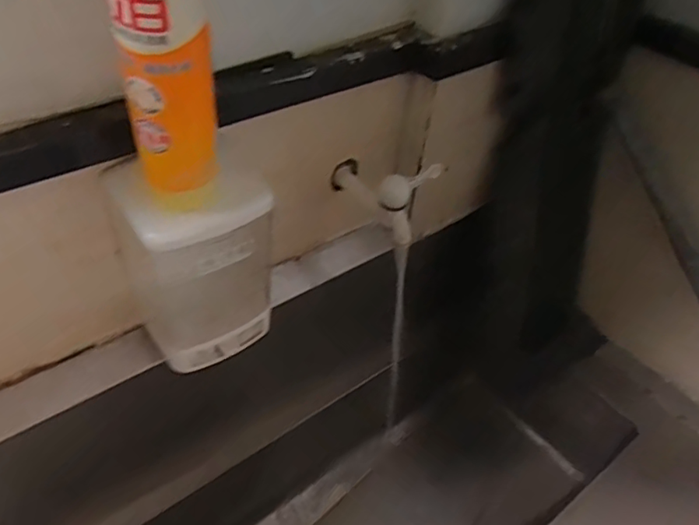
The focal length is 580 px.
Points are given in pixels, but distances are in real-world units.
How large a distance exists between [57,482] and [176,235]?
2.111ft

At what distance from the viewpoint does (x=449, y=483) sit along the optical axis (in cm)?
96.7

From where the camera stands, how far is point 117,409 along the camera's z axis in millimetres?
899

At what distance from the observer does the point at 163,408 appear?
2.991 feet

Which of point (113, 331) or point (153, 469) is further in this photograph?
point (153, 469)

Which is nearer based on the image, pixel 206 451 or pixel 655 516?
pixel 655 516

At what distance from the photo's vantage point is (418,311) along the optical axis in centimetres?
105.0

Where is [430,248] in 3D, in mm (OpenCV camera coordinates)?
(135, -23, 964)

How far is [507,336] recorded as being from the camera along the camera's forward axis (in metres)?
1.010

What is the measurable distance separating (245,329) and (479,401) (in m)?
0.636

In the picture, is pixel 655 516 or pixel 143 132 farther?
pixel 655 516

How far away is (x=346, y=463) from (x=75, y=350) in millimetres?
560

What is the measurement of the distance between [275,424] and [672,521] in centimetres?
57.5

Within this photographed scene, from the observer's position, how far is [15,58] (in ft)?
1.316

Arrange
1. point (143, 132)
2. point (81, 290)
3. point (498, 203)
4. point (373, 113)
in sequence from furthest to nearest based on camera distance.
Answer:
point (498, 203), point (373, 113), point (81, 290), point (143, 132)

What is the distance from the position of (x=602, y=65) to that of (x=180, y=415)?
0.775 meters

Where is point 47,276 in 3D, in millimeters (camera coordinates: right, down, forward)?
(-272, 12, 518)

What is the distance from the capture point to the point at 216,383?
0.915 metres

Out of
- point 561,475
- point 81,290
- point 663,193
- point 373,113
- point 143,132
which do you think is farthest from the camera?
point 561,475

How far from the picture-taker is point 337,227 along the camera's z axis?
28.02 inches

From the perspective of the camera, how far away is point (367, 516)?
3.104ft

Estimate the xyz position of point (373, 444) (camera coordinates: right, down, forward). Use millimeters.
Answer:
(41, 316, 1002)

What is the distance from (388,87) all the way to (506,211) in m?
0.333
